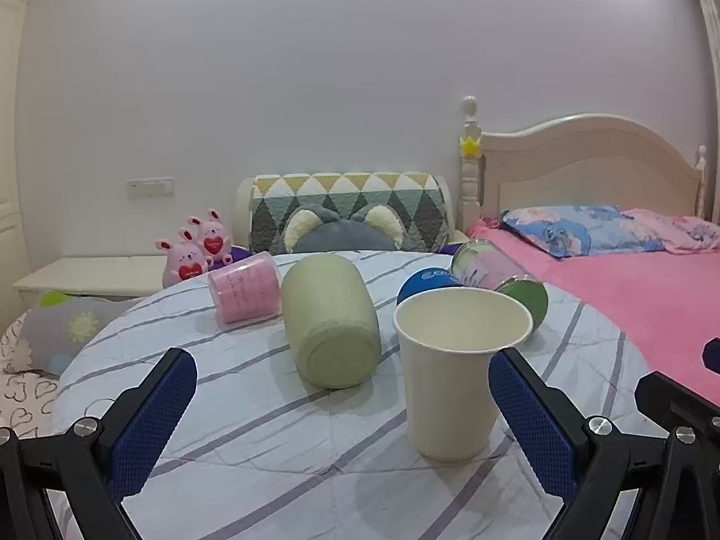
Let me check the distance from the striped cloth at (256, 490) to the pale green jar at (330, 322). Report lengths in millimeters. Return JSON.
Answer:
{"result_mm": 120}
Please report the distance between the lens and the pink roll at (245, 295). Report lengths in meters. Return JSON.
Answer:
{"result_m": 0.338}
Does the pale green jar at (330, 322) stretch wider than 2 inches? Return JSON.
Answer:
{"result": true}
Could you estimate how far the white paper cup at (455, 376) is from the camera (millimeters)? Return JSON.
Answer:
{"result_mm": 147}
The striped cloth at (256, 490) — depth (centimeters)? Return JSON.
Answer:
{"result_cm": 15.2}
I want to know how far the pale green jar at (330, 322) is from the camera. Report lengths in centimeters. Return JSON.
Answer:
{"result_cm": 23.5}
